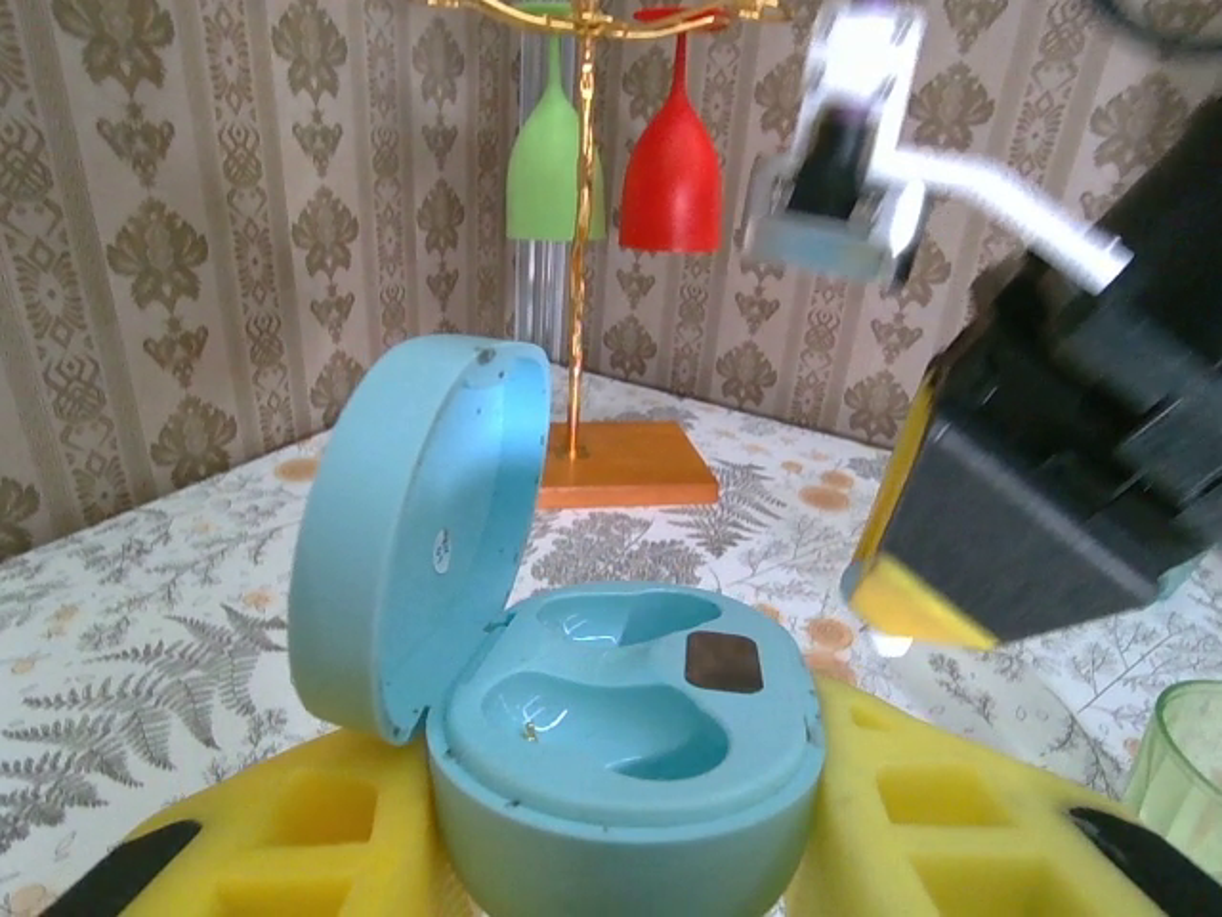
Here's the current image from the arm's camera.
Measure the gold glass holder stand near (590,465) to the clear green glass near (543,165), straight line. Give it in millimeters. 236
